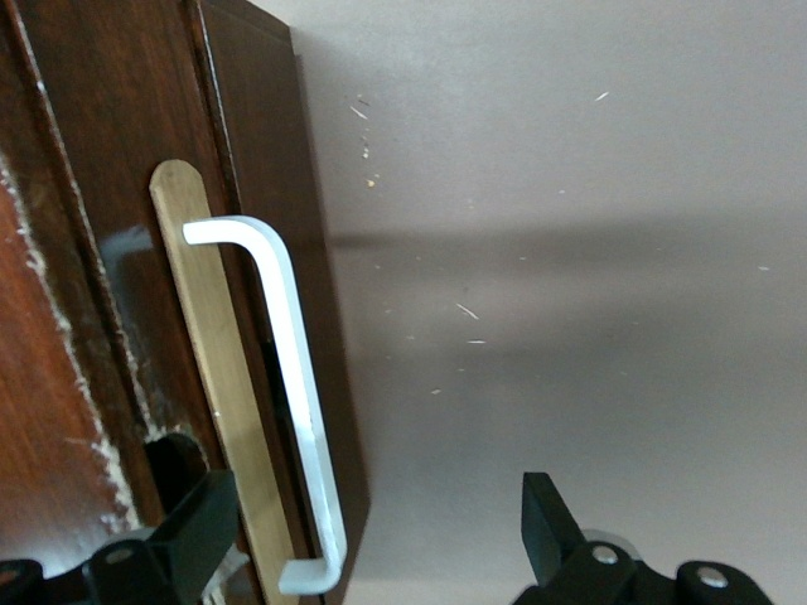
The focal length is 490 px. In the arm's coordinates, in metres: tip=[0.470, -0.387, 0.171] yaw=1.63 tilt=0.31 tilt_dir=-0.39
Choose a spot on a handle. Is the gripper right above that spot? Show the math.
Handle: pixel (307, 576)
Where the gripper would land: (427, 306)
Gap right in the image ≈ -0.036 m
Gap up in the image ≈ -0.063 m
Image right, in the arm's axes = (cos(yaw), sin(yaw)) = (cos(1.63), sin(1.63)) = (-0.059, 0.998)
Image up, in the arm's axes = (-sin(yaw), cos(yaw)) = (-0.998, -0.059)
Move = gap right * image right + gap up * image up = -0.036 * (-0.059, 0.998) + (-0.063) * (-0.998, -0.059) = (0.065, -0.032) m
New position = tip + move = (0.470, -0.387) + (0.065, -0.032) = (0.535, -0.419) m
Length of the move = sqrt(0.065^2 + (-0.032)^2) = 0.072 m
Lined up (within 0.02 m)? 0.072 >= 0.02, so no
